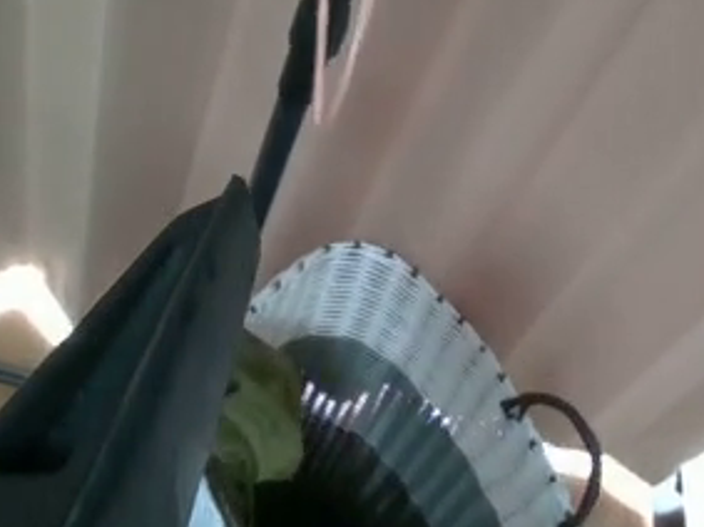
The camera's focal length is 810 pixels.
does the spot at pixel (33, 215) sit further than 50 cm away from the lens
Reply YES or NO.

YES

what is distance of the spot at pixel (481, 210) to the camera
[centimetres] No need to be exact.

approx. 100 cm

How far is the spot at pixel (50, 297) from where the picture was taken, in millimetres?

approx. 1164 mm

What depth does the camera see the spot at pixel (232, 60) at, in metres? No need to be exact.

approx. 0.84 m

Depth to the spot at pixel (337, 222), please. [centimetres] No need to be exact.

approx. 104 cm

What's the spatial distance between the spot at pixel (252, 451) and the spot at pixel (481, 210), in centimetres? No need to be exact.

approx. 49 cm

